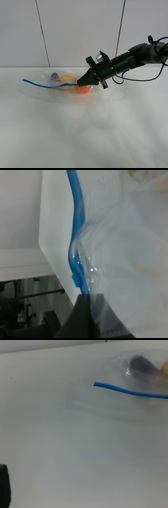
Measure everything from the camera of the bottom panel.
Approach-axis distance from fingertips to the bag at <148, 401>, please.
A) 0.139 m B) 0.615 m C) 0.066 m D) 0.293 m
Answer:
D)
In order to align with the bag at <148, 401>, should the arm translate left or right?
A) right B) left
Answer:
A)
